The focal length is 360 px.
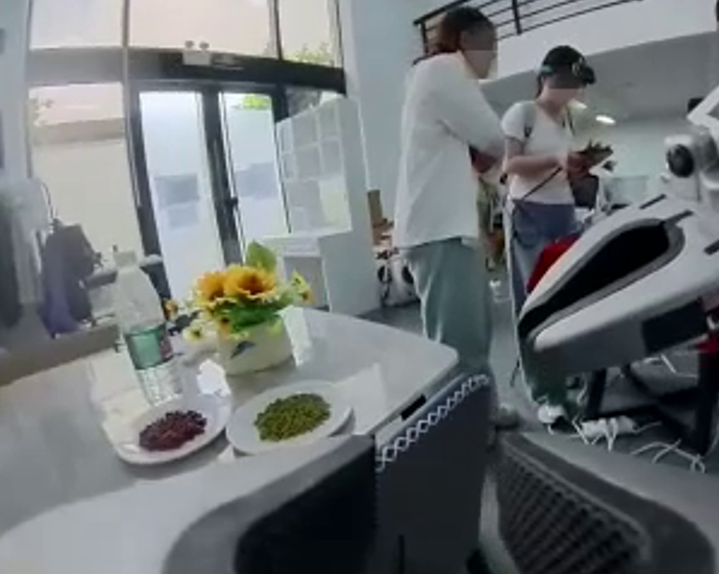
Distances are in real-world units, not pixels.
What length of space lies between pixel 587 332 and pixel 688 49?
192.12 inches

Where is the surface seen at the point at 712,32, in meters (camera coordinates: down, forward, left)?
(-2.489, 1.966, -3.322)

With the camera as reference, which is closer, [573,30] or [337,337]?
[337,337]

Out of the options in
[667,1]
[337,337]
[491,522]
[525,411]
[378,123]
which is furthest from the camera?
[378,123]

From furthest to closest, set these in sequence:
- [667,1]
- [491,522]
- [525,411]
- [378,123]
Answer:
[378,123] > [667,1] > [525,411] > [491,522]

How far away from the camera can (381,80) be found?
4352 millimetres

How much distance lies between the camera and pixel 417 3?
449.7 centimetres

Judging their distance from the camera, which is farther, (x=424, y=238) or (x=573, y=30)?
(x=573, y=30)

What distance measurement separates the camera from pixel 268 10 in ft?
11.888

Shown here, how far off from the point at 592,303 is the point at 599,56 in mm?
4620

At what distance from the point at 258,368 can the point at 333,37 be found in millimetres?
4954

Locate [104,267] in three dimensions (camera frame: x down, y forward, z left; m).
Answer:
(-0.121, 2.750, 2.064)

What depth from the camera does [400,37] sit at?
14.550ft

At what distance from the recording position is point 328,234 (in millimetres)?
3025

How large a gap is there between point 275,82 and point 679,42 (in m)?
4.481

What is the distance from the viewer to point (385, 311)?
3334mm

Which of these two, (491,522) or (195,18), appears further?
(195,18)

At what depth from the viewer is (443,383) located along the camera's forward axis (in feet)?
1.611

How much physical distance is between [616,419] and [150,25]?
4.732 metres

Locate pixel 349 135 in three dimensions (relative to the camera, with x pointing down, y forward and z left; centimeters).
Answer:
(-132.2, 304.7, 11.5)

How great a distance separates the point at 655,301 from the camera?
109 millimetres

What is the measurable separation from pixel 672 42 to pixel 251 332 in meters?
4.549

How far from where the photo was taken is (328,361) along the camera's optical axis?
59.9 centimetres
